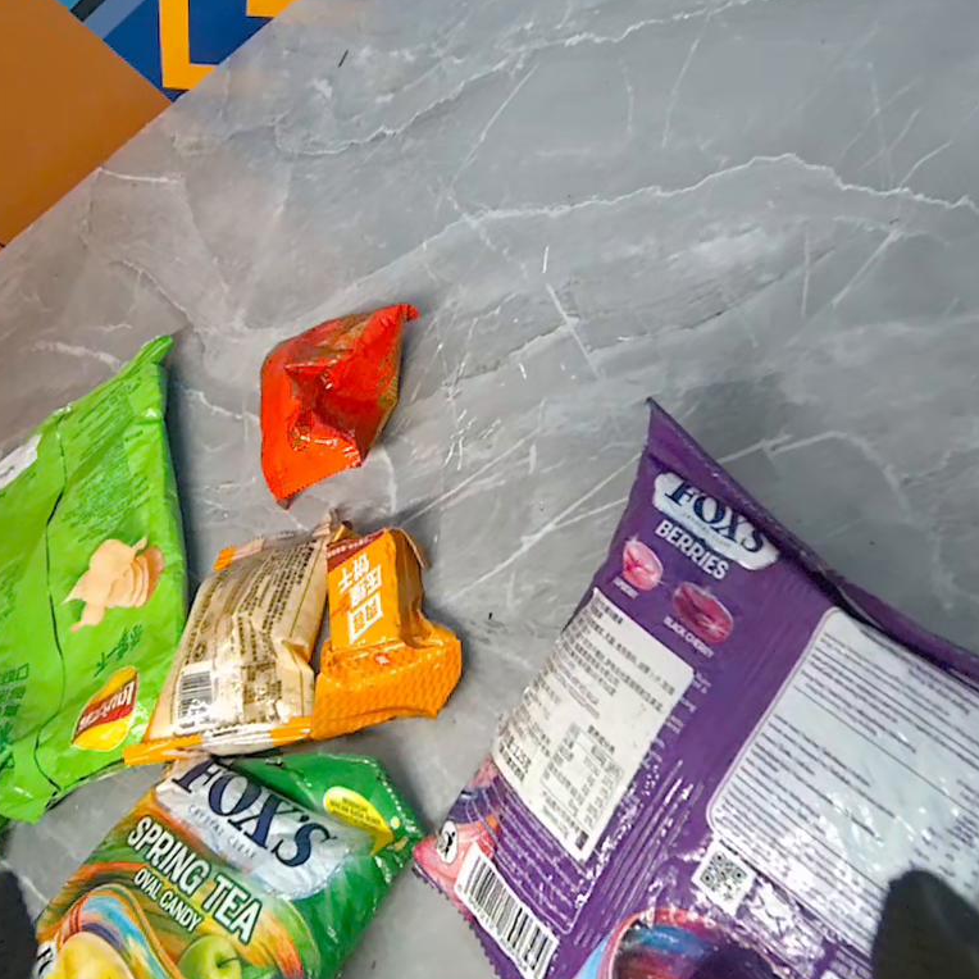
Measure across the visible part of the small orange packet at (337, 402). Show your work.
Physical span ≈ 5.5 cm
Opposite edges: (261, 384), (388, 415)
Span in the image = √((388 − 261)² + (415 − 384)²) = 131 px
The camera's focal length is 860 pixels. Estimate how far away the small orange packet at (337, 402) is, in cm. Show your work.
Depth = focal length × physical span / span in the image = 860 × 5.5 / 131 = 36.1 cm
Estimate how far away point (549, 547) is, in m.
0.312
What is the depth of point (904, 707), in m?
0.204
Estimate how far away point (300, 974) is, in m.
0.270
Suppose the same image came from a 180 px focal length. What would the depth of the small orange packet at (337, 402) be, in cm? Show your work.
Depth = focal length × physical span / span in the image = 180 × 5.5 / 131 = 7.6 cm
